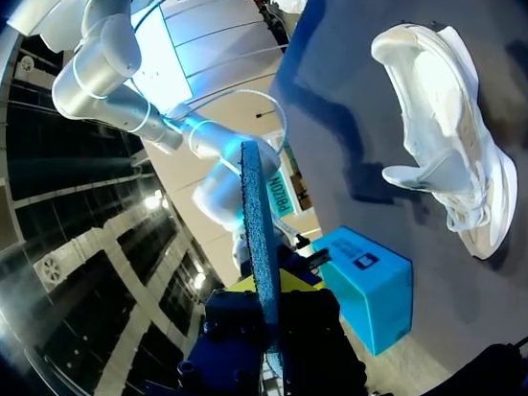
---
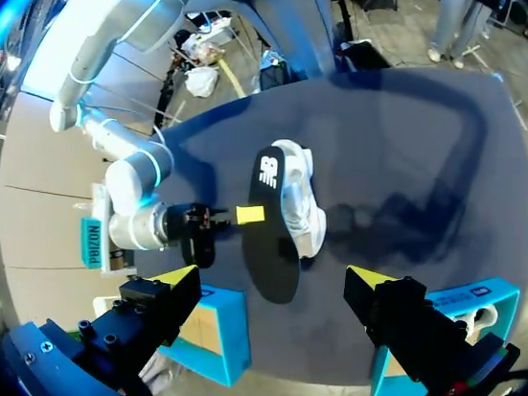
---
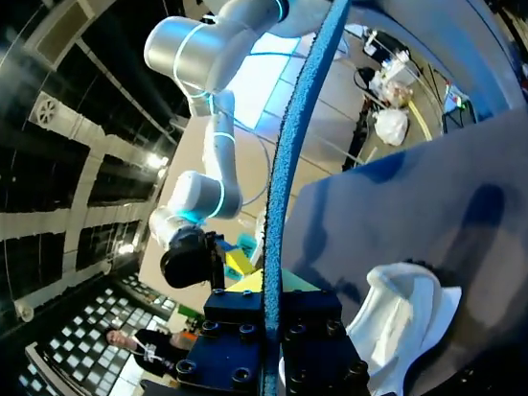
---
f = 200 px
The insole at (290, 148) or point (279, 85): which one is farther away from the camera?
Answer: point (279, 85)
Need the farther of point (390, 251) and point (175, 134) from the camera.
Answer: point (175, 134)
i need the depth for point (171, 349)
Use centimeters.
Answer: 136.0 centimeters
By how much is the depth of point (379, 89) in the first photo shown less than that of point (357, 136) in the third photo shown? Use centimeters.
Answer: 194.9 centimeters
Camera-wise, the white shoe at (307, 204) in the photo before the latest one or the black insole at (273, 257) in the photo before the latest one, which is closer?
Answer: the black insole
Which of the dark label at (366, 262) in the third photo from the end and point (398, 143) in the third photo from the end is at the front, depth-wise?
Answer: point (398, 143) in the third photo from the end
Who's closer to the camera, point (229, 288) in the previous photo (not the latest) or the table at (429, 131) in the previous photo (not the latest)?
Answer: the table at (429, 131) in the previous photo (not the latest)
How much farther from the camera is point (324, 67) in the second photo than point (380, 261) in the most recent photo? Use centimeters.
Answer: 51.2 centimeters
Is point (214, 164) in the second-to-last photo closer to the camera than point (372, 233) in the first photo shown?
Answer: no
